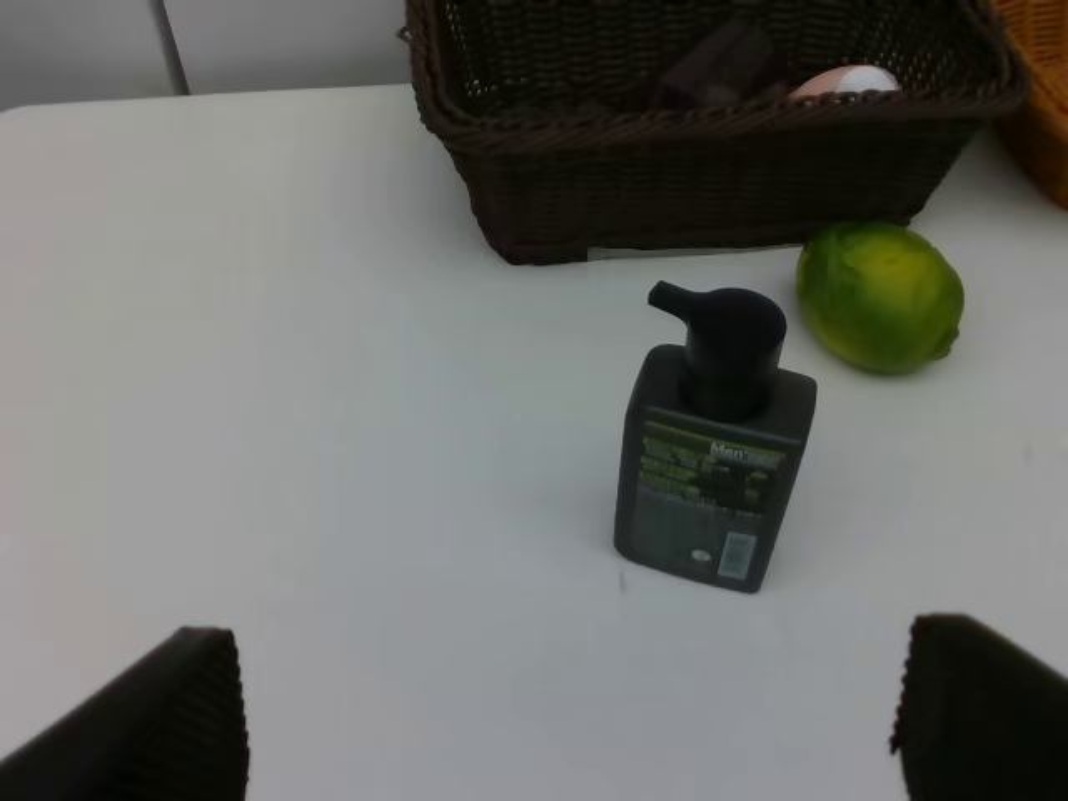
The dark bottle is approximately 6.1 cm in width.
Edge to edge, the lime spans 7.3 cm.
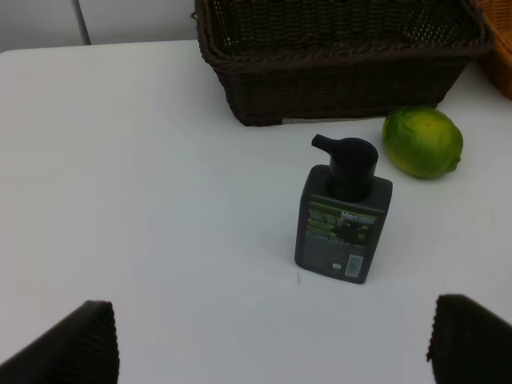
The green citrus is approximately 7.3 cm in width.
